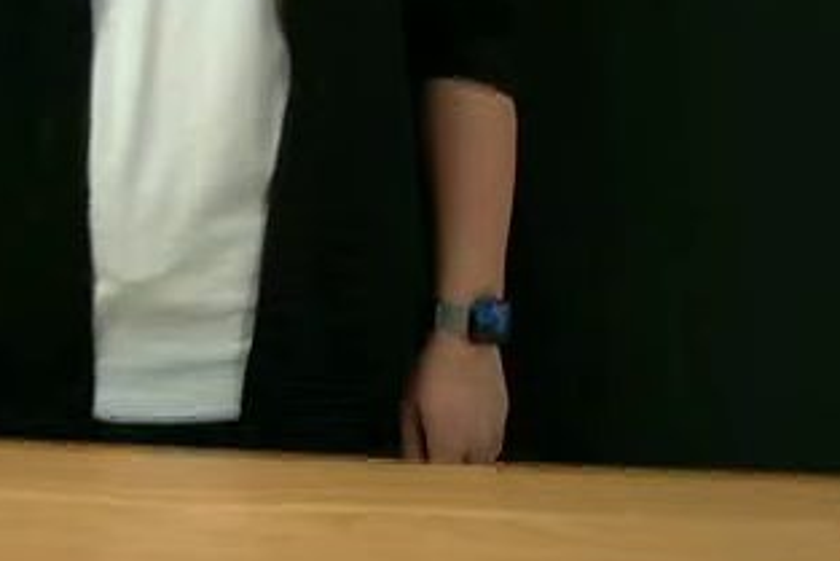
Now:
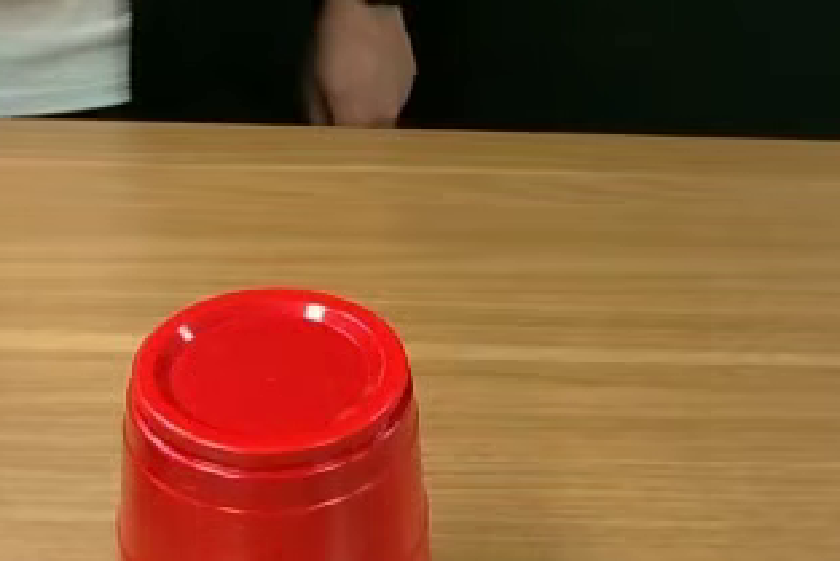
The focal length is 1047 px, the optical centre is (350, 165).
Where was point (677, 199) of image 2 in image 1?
[636, 545]
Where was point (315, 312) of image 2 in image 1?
out of view
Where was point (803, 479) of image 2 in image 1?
out of view
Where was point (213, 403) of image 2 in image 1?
out of view
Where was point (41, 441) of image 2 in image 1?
out of view
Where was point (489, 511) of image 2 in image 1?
out of view
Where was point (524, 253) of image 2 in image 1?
out of view
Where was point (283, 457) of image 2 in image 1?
out of view
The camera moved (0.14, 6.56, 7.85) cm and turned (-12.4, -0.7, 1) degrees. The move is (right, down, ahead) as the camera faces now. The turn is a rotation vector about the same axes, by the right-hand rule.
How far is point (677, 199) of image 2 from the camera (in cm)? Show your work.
Same point in image 1: (636, 545)
Lens distortion: small
Corrected for the turn = (636, 545) rotated by (12.4, 0.7, -1) degrees = (639, 300)
Parallax in y = 300 − 199 = 101 px
Pixels from centre = 300 − 165 = 135 px
Depth = (focal length × move down − pixels from centre × move ahead) / parallax = (1047 × 6.56 − 135 × 7.85) / 101 = (6868.32 − 1059.75) / 101 = 5808.57 / 101 = 57.5 cm
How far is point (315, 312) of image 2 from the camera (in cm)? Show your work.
Same point in image 1: out of view, so can't triangulate
Estimated depth ≈ 25.1 cm
